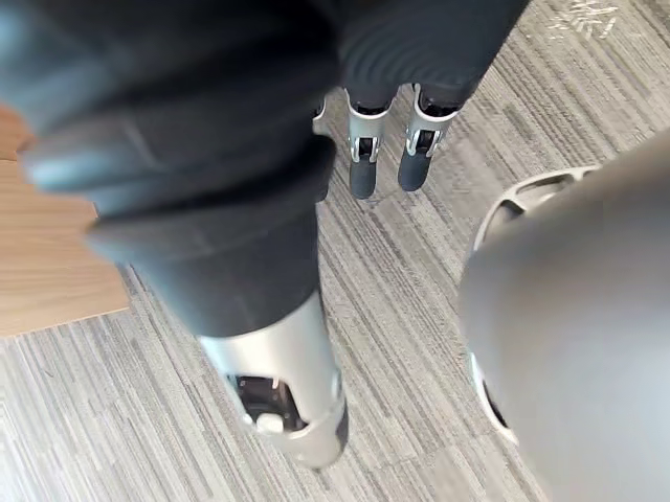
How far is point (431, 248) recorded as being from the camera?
0.579 meters

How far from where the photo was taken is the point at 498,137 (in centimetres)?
51.0

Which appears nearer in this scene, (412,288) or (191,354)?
(412,288)

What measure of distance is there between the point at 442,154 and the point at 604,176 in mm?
542

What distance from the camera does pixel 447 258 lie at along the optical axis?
1.866ft

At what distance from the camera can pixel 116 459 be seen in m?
1.199

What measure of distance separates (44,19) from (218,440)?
3.506 feet

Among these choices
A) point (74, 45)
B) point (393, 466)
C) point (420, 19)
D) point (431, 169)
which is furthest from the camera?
point (393, 466)

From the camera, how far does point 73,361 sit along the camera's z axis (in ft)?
4.092

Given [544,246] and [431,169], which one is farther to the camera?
[431,169]

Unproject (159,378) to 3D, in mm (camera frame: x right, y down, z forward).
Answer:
(-521, 364, 1000)

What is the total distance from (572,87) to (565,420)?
0.573m

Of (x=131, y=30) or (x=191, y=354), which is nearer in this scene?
(x=131, y=30)

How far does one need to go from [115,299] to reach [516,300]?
1018 millimetres

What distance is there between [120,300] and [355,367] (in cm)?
67.3

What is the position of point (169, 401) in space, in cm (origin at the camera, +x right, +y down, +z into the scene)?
(-48.9, 43.4, 99.5)

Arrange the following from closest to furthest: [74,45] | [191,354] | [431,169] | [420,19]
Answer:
[74,45], [420,19], [431,169], [191,354]

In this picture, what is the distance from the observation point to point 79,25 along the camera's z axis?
0.031 metres

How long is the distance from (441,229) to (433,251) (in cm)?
4.1

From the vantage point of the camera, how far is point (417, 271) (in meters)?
0.596

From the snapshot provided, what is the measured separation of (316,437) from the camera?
70mm

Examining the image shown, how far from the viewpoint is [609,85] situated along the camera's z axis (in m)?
0.444

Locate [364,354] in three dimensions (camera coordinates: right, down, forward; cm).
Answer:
(8.3, 19.2, 66.6)
